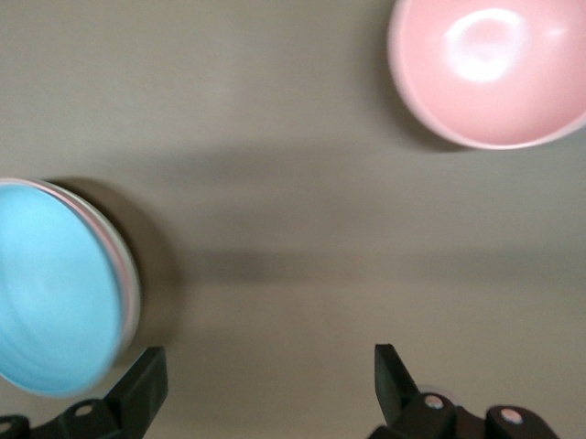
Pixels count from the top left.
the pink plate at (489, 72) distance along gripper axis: 103 mm.
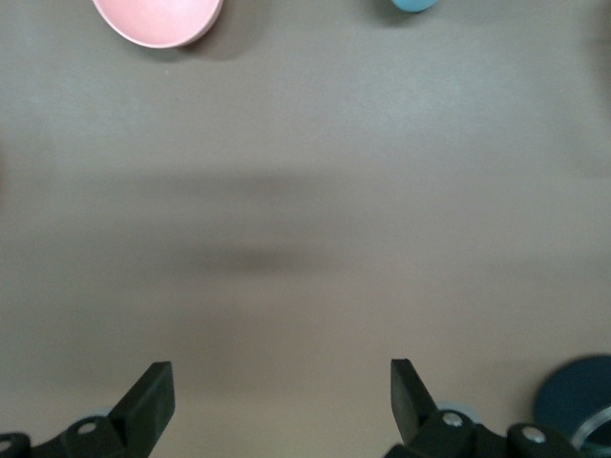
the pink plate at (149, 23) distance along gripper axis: 254 mm.
